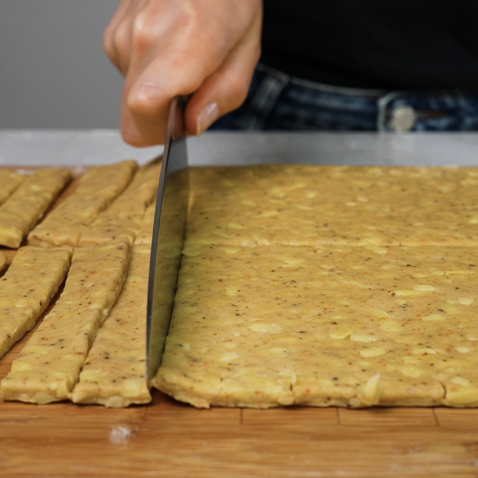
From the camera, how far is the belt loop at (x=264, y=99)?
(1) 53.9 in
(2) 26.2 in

2

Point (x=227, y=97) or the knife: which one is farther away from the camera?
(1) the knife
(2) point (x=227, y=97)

2

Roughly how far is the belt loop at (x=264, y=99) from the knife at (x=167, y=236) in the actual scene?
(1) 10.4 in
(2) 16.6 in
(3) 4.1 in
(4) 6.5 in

1

